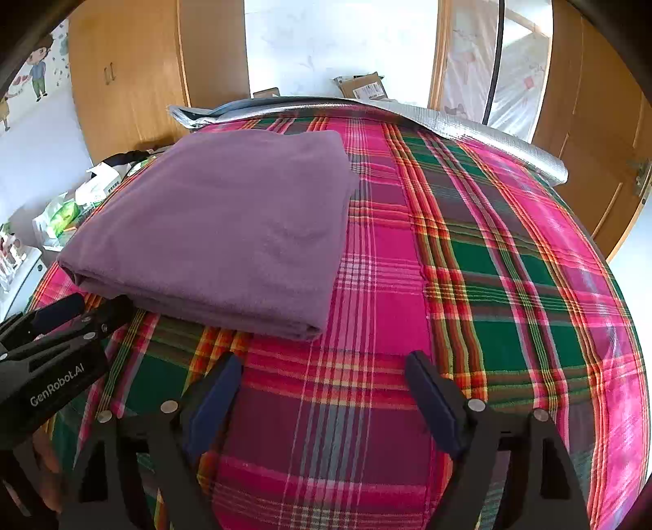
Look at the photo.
Estimate the distance from the camera to the spot at pixel x=124, y=294. In inches, please. Tell me briefly.

Around 4.7 inches.

What distance separates the spot at pixel x=392, y=101 from the camera in inches? Tell me briefly.

Estimated at 35.1 inches.

What distance separates the spot at pixel x=364, y=448 from the camera in inches? Tell me briefly.

Roughly 3.7 inches.

please estimate depth for the spot at pixel x=483, y=191
In inches, please. Tell me briefly.

9.6 inches from the camera.

